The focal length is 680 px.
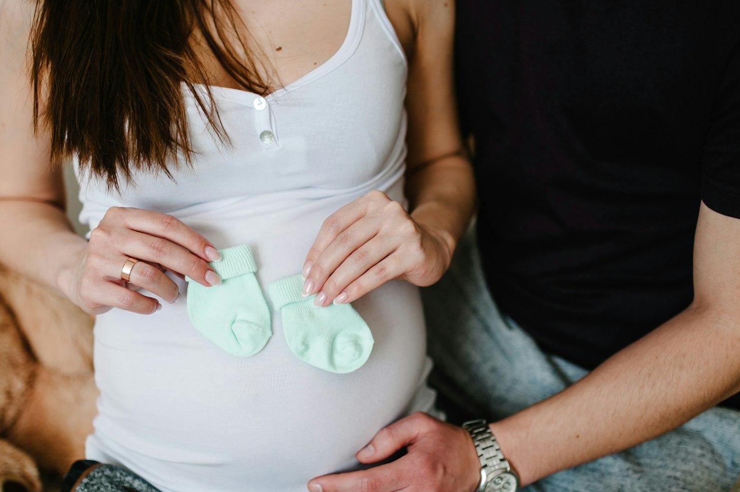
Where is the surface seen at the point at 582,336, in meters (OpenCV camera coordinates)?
(0.28, 0.12, 0.91)

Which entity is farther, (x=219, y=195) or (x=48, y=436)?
(x=48, y=436)

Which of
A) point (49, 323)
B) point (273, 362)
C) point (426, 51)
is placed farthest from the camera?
point (49, 323)

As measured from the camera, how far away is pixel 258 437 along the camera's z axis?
700 mm

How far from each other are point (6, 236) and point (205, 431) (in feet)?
1.20

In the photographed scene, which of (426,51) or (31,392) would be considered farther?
(31,392)

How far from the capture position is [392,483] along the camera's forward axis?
2.37ft

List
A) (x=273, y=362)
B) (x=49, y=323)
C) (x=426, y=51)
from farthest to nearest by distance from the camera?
(x=49, y=323) > (x=426, y=51) > (x=273, y=362)

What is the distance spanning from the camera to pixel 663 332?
797mm

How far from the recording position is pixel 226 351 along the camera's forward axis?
2.29 ft

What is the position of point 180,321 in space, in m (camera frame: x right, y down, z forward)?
(-0.20, 0.08, 0.72)

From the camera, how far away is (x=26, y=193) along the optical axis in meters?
0.85

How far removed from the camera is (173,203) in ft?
2.49

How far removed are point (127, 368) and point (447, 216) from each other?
414 millimetres

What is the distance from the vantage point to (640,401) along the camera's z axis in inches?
30.6

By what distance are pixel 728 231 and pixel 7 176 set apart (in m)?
0.83

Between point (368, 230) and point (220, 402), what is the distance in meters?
0.23

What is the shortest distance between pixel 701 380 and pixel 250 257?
0.51 metres

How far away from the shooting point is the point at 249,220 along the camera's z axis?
75 cm

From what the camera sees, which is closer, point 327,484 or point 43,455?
point 327,484

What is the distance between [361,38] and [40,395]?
750 mm

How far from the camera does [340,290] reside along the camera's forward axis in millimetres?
671

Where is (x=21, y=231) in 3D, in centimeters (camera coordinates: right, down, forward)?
(-43, -2, 82)
